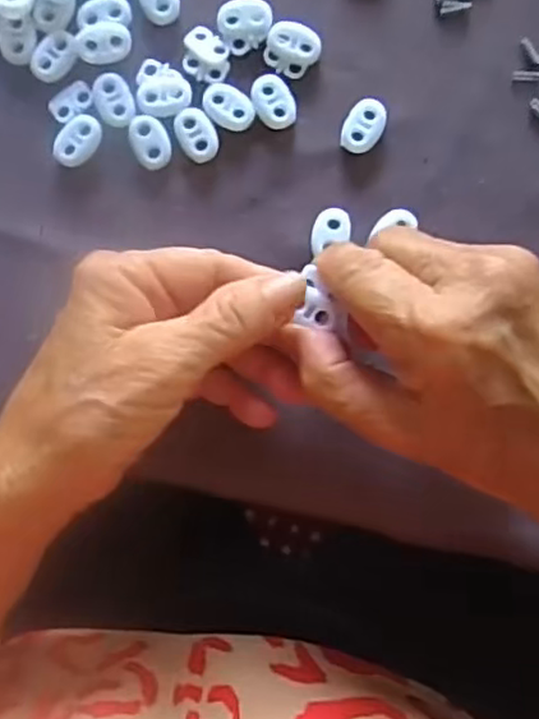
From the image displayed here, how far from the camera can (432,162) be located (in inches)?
11.80

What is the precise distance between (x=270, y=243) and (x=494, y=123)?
105 mm

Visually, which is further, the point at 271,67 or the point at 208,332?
the point at 271,67

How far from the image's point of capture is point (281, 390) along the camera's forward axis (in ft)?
0.935

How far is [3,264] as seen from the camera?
11.73 inches

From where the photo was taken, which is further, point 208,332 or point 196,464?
point 196,464

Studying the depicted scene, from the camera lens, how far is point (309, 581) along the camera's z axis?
19.86 inches

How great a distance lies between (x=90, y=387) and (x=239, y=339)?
5.0cm

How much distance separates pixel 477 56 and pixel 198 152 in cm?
12.2

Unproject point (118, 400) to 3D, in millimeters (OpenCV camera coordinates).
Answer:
(-48, 13, 229)

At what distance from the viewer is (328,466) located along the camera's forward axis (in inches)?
11.86

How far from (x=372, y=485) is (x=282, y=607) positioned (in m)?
0.236

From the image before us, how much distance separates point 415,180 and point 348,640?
1.061ft

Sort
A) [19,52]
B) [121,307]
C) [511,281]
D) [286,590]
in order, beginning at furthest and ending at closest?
[286,590] → [19,52] → [121,307] → [511,281]

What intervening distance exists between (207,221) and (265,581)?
11.71 inches

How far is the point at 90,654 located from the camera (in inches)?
11.58

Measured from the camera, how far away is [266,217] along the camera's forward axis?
0.301 m

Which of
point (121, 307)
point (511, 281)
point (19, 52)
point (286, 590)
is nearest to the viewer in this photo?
point (511, 281)

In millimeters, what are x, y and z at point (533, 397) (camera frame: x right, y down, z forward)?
(78, 11, 220)

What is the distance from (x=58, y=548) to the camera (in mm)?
487

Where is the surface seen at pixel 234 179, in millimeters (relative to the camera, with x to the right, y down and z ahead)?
(-15, -75, 300)

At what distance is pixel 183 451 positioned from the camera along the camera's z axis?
295 millimetres

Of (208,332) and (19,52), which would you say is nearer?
(208,332)
